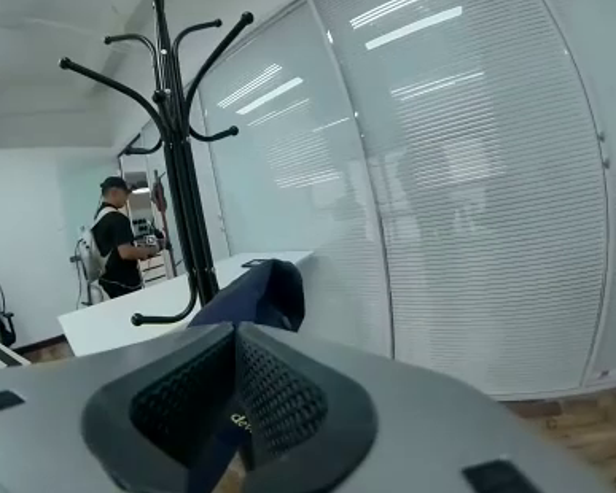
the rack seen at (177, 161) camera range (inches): 13.9
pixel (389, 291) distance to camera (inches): 52.1
